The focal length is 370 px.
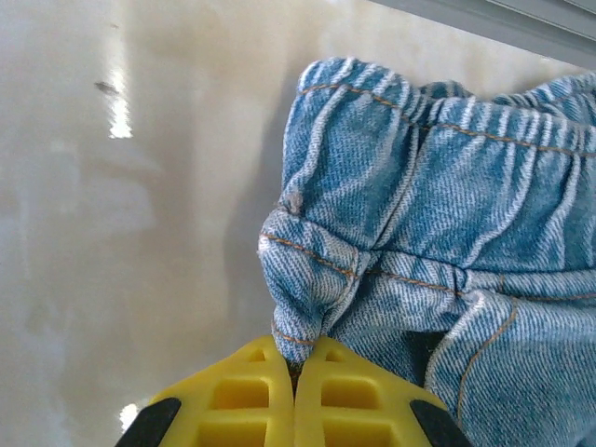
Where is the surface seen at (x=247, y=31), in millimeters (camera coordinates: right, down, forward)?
(-13, -55, 103)

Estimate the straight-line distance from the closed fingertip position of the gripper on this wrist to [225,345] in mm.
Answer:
28

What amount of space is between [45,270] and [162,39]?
64mm

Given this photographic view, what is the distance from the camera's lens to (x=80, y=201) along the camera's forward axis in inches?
3.49

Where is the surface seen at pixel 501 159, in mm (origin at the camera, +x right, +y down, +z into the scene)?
(82, -26, 142)

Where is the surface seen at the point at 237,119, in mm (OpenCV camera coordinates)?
(-15, -30, 104)

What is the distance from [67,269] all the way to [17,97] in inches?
1.60

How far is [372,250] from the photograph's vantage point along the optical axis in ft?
0.419

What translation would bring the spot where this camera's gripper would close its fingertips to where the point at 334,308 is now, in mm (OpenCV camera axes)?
(12, -10, 13)

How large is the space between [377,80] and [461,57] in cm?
5.2

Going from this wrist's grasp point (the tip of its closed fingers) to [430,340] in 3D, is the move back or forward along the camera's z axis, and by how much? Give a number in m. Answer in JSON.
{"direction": "forward", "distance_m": 0.035}

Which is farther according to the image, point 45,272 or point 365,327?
point 365,327

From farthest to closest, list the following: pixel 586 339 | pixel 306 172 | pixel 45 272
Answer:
pixel 586 339 > pixel 306 172 > pixel 45 272

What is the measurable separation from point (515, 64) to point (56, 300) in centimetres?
19.8

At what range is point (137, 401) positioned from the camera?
0.333 ft

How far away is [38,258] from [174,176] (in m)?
0.038

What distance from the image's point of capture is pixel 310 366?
0.076 metres

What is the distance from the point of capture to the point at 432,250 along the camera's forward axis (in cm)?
13.5

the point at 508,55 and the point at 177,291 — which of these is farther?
the point at 508,55

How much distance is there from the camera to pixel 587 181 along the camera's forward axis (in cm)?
15.4

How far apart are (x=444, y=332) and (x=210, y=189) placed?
3.72 inches

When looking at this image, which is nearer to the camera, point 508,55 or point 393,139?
point 393,139

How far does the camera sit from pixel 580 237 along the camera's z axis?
0.501 ft

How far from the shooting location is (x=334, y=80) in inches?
4.52

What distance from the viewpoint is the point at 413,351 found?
0.412 ft

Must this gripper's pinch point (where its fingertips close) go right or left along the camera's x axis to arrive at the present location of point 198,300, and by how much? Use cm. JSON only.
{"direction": "left", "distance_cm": 2.8}

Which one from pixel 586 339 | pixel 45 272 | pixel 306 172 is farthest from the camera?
pixel 586 339
